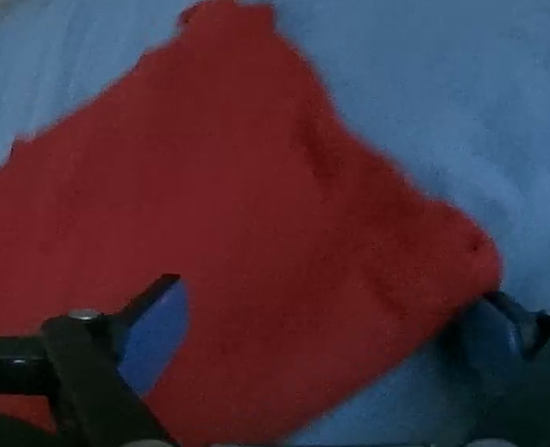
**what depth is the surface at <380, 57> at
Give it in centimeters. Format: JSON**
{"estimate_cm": 23}

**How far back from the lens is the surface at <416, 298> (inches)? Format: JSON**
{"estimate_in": 5}

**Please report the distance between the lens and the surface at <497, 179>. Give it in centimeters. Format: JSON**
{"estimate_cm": 16}

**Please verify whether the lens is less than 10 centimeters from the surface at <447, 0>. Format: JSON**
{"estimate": false}

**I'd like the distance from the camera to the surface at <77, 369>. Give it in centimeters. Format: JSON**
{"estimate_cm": 8}

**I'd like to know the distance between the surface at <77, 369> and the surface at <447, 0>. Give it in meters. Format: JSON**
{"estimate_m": 0.22}

